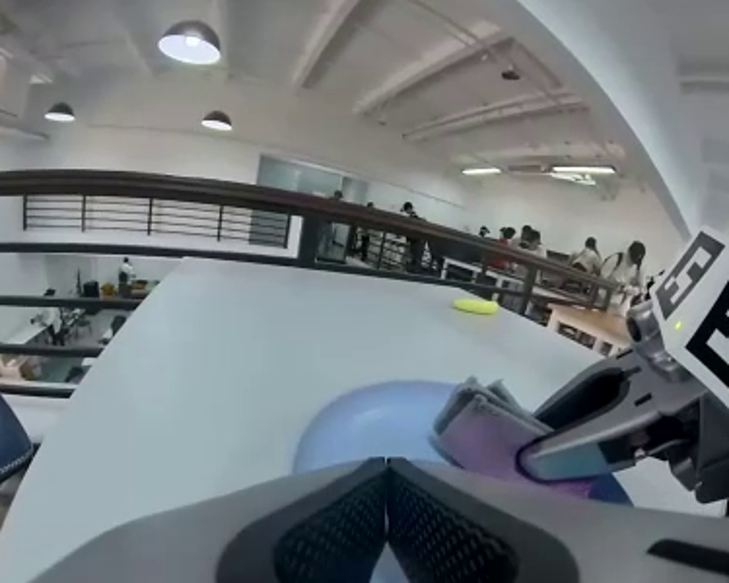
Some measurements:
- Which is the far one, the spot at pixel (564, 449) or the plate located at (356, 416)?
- The plate located at (356, 416)
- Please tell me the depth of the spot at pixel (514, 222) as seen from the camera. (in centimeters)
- 594.5 cm
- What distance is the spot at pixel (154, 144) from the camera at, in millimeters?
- 5041 mm
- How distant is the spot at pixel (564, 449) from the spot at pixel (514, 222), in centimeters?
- 680.4 cm
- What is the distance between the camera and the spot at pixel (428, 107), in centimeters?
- 529.8 cm
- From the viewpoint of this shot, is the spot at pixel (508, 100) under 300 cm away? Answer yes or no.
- No
